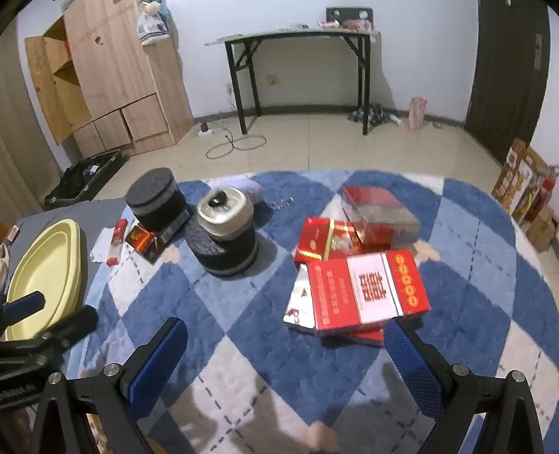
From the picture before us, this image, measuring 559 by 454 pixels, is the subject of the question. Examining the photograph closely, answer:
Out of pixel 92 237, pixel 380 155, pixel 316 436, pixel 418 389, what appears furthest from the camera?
pixel 380 155

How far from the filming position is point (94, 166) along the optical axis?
1418 mm

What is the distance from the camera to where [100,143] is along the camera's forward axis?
5.117 feet

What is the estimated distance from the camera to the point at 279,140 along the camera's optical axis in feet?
4.763

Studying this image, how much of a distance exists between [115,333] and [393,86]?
80.71 inches

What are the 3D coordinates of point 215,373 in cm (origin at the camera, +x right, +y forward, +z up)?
(-6.2, 19.6, -13.7)

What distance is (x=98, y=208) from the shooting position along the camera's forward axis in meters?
0.410

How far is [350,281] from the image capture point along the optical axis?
0.624ft

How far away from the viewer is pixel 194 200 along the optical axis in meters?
0.354

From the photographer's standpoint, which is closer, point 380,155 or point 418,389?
point 418,389

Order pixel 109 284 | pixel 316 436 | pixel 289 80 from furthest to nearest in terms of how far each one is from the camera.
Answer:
pixel 289 80 > pixel 109 284 > pixel 316 436

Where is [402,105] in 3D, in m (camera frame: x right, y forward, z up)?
(0.958, 1.584, 0.991)

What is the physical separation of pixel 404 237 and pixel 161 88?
179.9 cm

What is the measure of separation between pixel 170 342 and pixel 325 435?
16.2 cm

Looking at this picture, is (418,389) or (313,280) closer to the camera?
(418,389)

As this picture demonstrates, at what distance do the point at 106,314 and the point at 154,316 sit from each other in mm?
89

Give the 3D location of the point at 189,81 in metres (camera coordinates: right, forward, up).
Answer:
(-0.724, 1.636, 1.199)

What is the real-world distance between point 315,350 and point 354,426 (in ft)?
0.266

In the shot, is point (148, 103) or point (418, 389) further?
point (148, 103)

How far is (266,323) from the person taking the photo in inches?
8.78

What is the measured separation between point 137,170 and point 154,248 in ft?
5.014

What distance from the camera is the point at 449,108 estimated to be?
1.477 m

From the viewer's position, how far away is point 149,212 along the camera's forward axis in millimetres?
277
